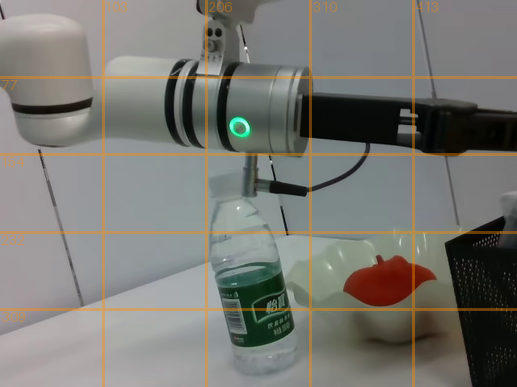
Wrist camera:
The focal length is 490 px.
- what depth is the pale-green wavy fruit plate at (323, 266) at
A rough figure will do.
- 549 millimeters.
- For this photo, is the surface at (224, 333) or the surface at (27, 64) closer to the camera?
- The surface at (27, 64).
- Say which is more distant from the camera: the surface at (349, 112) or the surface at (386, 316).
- The surface at (386, 316).
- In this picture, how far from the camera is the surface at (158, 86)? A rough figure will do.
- 341 millimeters.
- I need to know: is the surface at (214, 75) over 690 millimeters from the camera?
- No.
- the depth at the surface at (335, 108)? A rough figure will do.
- 319 millimeters.
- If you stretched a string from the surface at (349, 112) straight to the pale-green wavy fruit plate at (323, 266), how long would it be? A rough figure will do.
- 269 millimeters.
